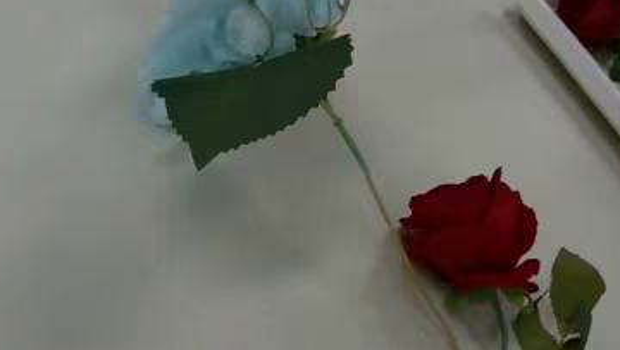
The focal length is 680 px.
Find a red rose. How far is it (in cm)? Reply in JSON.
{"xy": [476, 233], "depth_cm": 39.1}
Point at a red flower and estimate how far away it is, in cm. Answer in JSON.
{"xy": [593, 7], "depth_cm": 72.8}
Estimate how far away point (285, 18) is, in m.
0.32
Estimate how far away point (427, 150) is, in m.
0.51
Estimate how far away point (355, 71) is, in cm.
50.7
